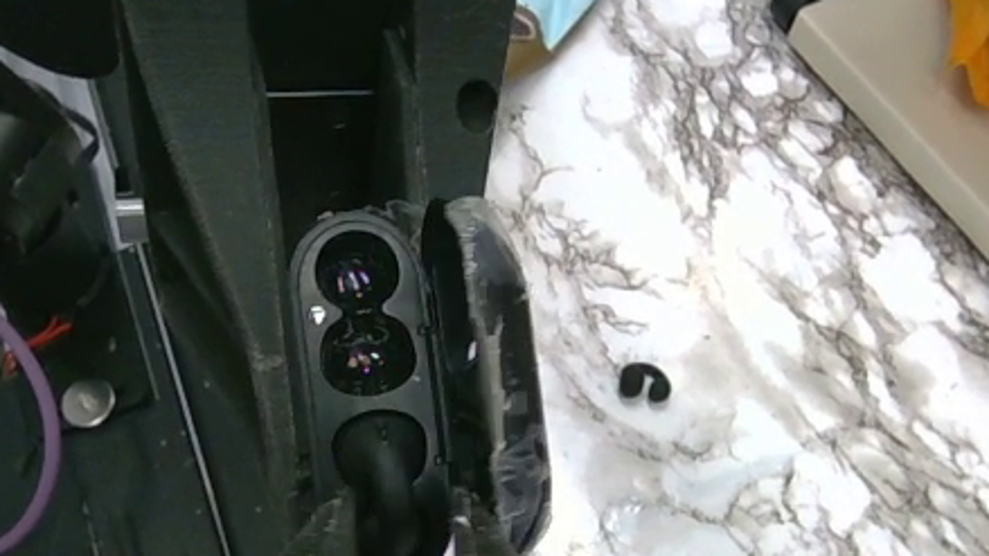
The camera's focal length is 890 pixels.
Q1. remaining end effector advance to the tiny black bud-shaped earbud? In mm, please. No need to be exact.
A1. 226 millimeters.

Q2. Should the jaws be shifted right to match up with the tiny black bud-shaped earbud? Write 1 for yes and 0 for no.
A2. 1

